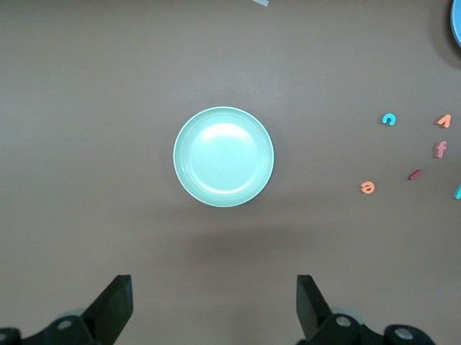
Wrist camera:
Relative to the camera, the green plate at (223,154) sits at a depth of 0.57 meters.
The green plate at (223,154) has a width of 0.20 meters.
